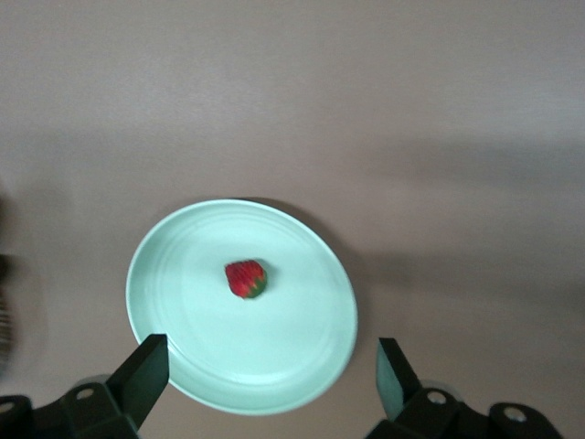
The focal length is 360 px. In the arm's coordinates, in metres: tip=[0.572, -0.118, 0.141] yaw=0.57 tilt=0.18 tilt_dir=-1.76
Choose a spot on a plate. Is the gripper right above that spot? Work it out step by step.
Plate: pixel (303, 347)
Spot straight below the gripper: (303, 261)
Offset right in the image ≈ -0.002 m
Offset up in the image ≈ -0.083 m
Image right, in the arm's axes = (cos(yaw), sin(yaw)) = (cos(0.57), sin(0.57)) = (0.842, 0.540)
Image up, in the arm's axes = (-sin(yaw), cos(yaw)) = (-0.540, 0.842)
Move = offset right * image right + offset up * image up = -0.002 * (0.842, 0.540) + (-0.083) * (-0.540, 0.842) = (0.043, -0.071) m
Target = tip + move = (0.572, -0.118) + (0.043, -0.071) = (0.615, -0.189) m
Length of the move = sqrt(0.043^2 + (-0.071)^2) = 0.083 m
Lined up (within 0.02 m)? 0.083 >= 0.02, so no
